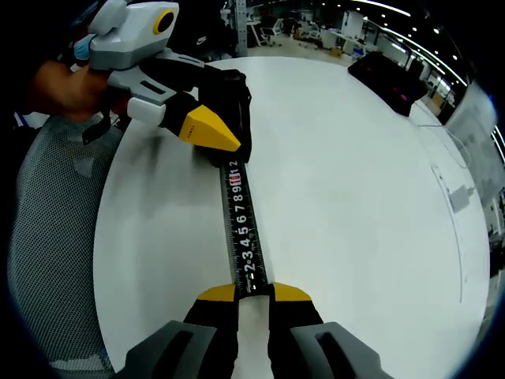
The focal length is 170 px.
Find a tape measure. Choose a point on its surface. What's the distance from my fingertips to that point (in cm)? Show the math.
Where the fingertips would meet: pixel (259, 277), depth: about 12.5 cm
Tape measure: pixel (245, 246), depth: about 11.5 cm
Forward = object depth - fingertip depth = 11.5 - 12.5 = -1.0 cm
Right of the fingertips: about -1.0 cm
Down from the fingertips: about -2.9 cm
Straight-line distance = sqrt(forward^2 + right^2 + down^2) = sqrt((-1.0)^2 + (-1.0)^2 + (-2.9)^2) = 3.2 cm
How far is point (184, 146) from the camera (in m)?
0.196
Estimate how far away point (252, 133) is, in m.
0.200
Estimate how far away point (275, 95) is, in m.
0.242
